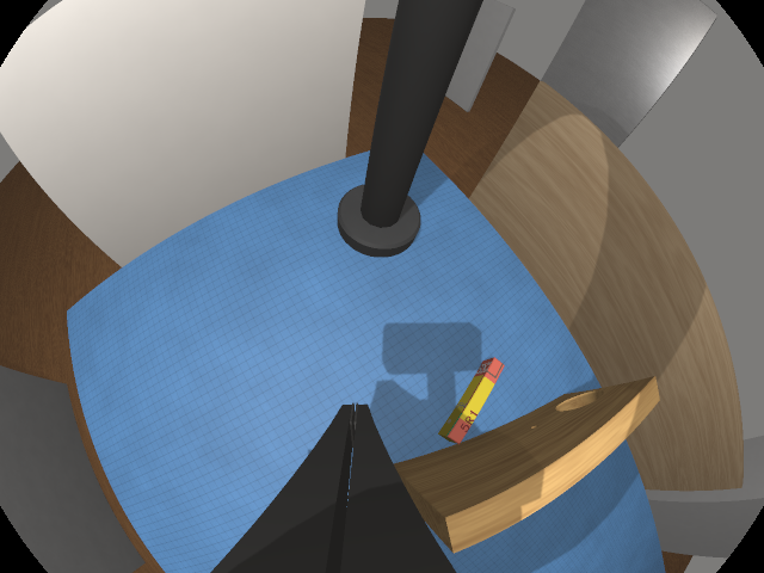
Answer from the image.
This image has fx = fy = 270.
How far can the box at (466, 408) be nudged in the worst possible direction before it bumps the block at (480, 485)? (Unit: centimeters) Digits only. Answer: 0.5
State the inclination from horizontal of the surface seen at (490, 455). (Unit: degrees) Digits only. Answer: 90
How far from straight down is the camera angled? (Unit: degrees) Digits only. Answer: 25
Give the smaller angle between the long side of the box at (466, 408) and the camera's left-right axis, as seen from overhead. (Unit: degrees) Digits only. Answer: 53
